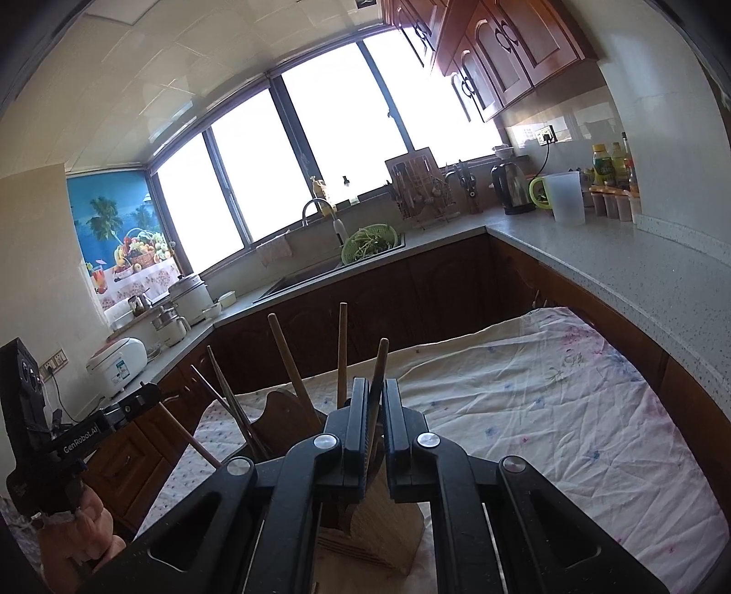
Query: Tell me how far into the scene pixel x=410, y=201 sits, measured from the camera. (in cm)
Result: 136.9
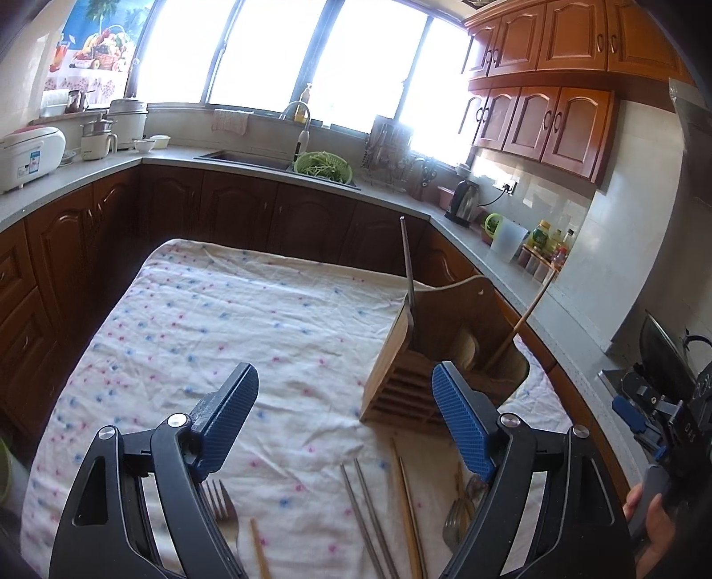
Query: Tell me how far into the scene pixel x=321, y=163 sits, measured from the camera. (in cm)
Result: 132.7
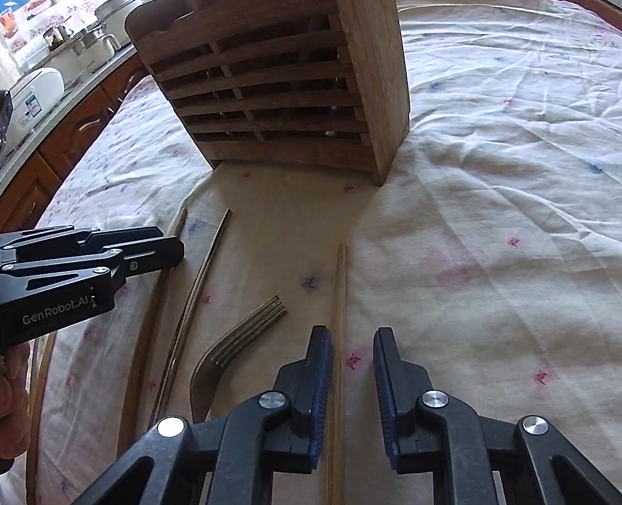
Query: Tell me how far into the scene pixel x=459, y=163 sits, measured from the camera. (in cm)
Result: 16.5
